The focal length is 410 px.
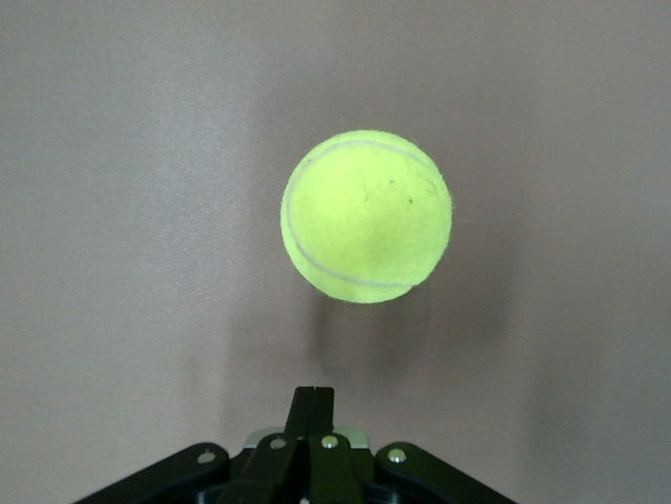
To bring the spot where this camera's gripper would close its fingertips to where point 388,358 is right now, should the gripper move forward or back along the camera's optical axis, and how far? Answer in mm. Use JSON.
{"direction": "forward", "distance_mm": 29}

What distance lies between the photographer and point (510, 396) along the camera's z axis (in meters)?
0.203

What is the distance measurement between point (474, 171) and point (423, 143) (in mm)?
28

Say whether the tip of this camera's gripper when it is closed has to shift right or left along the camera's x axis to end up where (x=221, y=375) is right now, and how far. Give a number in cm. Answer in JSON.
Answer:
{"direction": "left", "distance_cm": 4.3}

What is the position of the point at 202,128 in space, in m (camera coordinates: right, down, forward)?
(-0.058, -0.055, 0.174)

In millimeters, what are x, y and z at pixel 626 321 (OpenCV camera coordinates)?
(147, 33, 206)

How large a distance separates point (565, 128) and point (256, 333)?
0.573ft

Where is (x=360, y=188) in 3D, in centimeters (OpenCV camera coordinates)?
(0.7, -2.2, 13.1)

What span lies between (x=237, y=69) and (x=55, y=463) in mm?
192

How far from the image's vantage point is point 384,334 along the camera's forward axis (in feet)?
0.631

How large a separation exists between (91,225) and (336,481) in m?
0.147

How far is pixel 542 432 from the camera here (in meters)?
0.207

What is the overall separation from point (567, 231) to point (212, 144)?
0.564 ft

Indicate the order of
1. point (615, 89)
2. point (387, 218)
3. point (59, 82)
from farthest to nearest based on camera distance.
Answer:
point (615, 89) > point (59, 82) > point (387, 218)

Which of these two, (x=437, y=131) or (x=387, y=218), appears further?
(x=437, y=131)

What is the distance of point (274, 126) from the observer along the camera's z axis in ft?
0.582

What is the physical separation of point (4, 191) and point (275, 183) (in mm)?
112

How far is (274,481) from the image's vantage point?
0.096 m

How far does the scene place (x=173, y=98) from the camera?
6.76 inches

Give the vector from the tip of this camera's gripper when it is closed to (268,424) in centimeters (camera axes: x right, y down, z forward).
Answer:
(-2.3, 1.7, 2.6)

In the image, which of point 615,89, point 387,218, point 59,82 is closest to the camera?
point 387,218

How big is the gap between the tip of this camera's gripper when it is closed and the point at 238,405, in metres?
0.044

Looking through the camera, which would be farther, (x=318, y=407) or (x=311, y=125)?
(x=311, y=125)

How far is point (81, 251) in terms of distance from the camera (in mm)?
173

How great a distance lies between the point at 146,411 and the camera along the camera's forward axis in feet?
0.601

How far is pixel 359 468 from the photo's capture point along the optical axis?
11.2 cm
